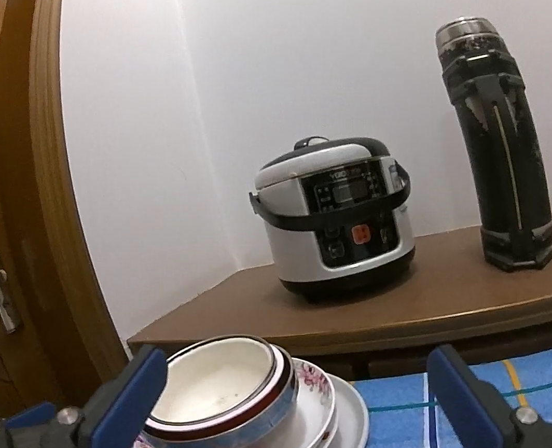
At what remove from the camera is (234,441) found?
14.8cm

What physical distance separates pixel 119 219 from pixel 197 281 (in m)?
0.231

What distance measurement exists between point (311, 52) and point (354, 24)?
0.123 metres

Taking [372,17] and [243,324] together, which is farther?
[372,17]

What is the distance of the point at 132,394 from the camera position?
0.079 meters

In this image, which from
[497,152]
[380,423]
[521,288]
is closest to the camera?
[380,423]

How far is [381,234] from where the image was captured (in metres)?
0.377

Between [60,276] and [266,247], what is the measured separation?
0.495 m

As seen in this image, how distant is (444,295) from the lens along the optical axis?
0.316 metres

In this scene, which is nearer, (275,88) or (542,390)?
(542,390)

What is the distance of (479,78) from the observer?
28.6 centimetres

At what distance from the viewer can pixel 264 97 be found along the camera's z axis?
727 millimetres

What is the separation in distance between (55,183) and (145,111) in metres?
0.283

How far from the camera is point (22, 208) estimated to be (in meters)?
0.404

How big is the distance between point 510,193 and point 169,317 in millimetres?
559

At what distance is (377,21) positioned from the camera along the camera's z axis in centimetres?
59.4

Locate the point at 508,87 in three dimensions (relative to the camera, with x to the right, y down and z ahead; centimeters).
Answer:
(26.7, -17.1, 27.5)

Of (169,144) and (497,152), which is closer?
(497,152)

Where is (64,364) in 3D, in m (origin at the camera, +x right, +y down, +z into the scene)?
(-0.387, 0.238, 0.438)

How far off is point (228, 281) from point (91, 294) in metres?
0.341

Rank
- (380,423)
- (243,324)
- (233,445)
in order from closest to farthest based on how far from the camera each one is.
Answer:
1. (233,445)
2. (380,423)
3. (243,324)

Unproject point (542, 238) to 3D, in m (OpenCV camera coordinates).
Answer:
(0.320, 0.008, 0.283)

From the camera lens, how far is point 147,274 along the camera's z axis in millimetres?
541
